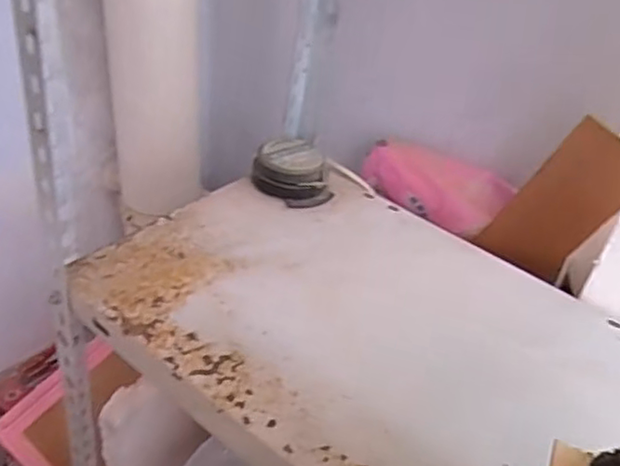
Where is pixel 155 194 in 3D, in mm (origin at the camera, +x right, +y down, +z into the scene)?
(-205, -52, 817)

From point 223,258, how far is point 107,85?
38.8 cm

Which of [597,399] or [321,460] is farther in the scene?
[597,399]

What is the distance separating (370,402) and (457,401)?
6.2 cm

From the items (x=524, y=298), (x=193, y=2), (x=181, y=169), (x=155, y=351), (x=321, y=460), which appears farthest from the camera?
(x=181, y=169)

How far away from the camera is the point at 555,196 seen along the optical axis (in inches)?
25.12

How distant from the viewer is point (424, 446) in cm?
38.9

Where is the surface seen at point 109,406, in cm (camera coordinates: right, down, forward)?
(-23.2, 20.1, 70.8)

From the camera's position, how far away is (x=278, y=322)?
0.461 m

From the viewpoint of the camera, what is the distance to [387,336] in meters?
0.456

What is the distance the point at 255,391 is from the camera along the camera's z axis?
1.346 feet

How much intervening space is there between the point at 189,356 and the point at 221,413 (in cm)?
5.2

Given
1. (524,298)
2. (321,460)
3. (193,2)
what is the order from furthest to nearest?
(193,2) → (524,298) → (321,460)

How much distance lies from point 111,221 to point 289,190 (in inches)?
15.49

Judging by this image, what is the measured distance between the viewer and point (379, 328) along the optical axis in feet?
1.513

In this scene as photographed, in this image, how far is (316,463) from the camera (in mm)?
372

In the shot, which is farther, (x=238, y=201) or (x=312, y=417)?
(x=238, y=201)

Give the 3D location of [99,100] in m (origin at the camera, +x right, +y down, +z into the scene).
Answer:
(-0.274, -0.172, 0.795)

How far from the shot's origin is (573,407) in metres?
0.448

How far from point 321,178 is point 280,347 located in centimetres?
21.9

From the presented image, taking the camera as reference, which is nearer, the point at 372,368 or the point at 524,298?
the point at 372,368

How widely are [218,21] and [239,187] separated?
1.373 feet

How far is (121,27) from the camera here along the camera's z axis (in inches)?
28.59
